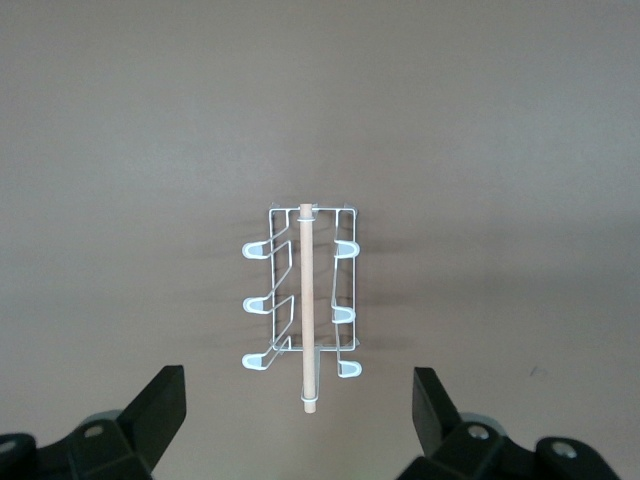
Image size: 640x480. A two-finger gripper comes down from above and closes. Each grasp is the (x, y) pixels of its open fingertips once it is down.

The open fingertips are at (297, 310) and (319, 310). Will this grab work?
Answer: Yes

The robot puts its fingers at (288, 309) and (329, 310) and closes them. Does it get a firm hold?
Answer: Yes

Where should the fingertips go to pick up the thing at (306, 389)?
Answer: [[295, 305], [322, 305]]

